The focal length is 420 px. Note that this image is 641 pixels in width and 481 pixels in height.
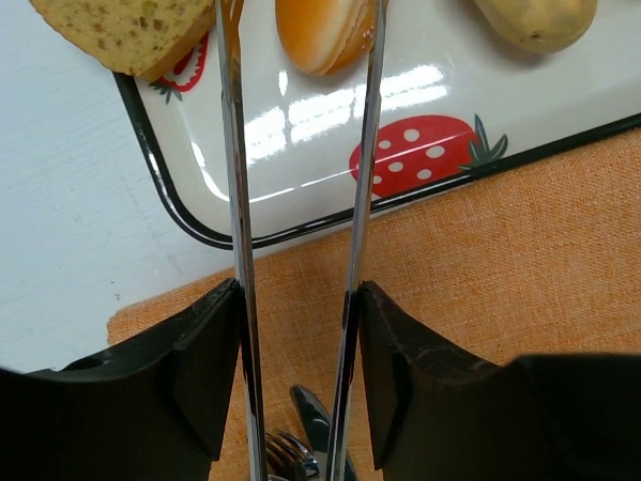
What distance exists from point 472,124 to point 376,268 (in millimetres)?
91

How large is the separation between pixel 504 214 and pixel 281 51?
14.3cm

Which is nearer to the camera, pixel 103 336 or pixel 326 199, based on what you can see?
pixel 326 199

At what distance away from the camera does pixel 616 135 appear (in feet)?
0.685

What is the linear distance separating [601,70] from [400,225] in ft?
0.419

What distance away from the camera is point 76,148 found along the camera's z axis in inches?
9.19

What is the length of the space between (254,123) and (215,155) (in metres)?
0.027

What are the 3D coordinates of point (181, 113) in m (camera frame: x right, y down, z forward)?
(-0.075, -0.068, 0.225)

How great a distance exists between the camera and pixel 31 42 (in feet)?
0.734

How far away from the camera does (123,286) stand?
24.7cm

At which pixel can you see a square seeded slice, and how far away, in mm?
(125, 19), 186 mm

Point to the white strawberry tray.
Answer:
(302, 142)

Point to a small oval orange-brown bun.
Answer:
(323, 25)

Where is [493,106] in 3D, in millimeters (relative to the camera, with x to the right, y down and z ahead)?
(90, -70, 218)

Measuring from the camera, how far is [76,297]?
24.9 centimetres

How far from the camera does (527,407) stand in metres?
0.036

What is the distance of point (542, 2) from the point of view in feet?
0.567

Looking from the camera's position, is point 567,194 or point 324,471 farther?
point 324,471

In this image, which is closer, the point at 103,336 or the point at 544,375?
the point at 544,375

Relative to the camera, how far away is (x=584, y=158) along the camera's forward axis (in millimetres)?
210
